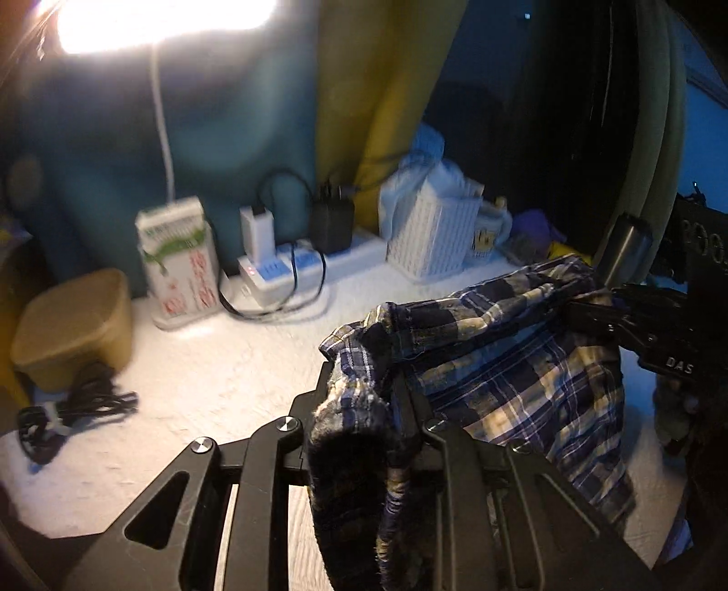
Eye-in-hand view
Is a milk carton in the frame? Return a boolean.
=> true
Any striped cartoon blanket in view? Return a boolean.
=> false
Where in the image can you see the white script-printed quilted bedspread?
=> not in this picture
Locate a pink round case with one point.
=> no pink round case in view
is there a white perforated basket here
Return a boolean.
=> true
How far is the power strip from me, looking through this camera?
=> 29.7 cm
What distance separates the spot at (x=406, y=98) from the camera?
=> 25.7 cm
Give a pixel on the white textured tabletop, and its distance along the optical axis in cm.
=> (x=219, y=387), 20.6 cm
